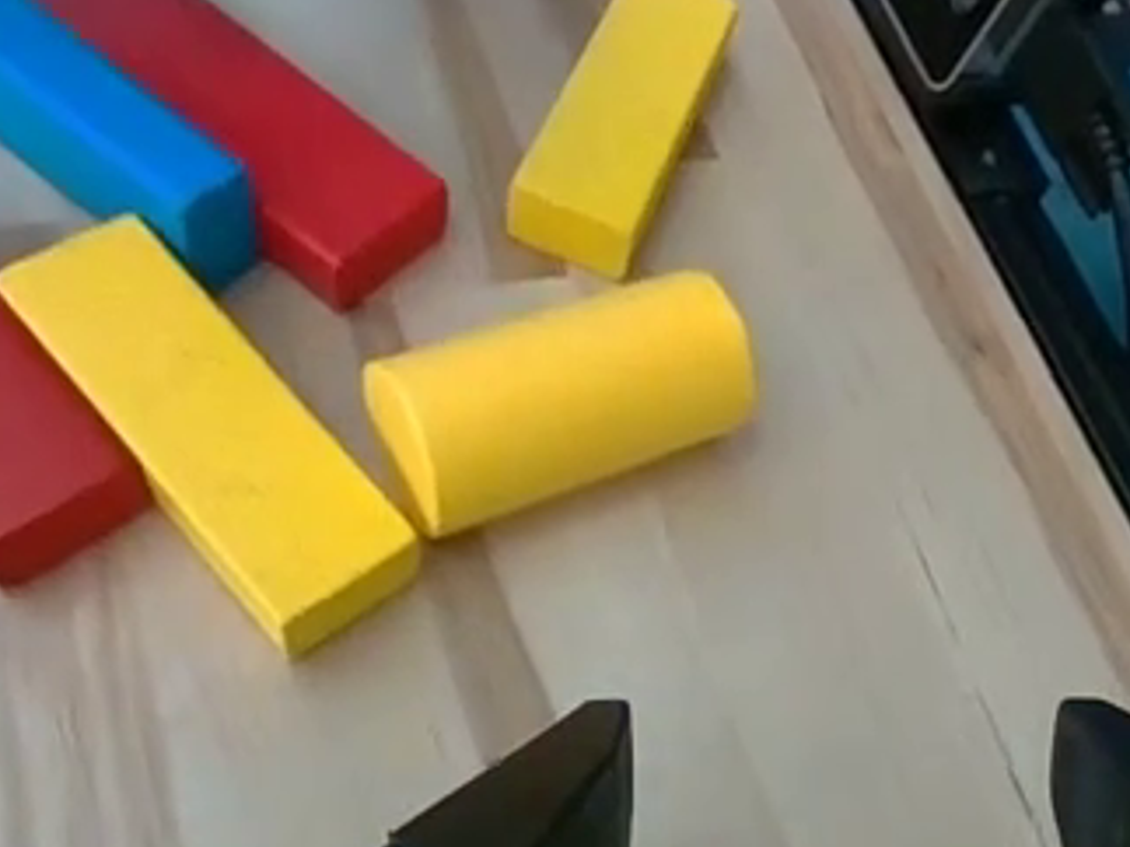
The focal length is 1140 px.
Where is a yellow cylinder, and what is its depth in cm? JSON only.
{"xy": [589, 386], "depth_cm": 18.2}
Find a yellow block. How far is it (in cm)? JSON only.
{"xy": [292, 523], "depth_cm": 17.1}
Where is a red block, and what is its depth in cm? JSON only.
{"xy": [12, 456], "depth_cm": 16.5}
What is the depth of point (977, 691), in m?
0.208
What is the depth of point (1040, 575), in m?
0.223
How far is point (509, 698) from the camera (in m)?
0.184
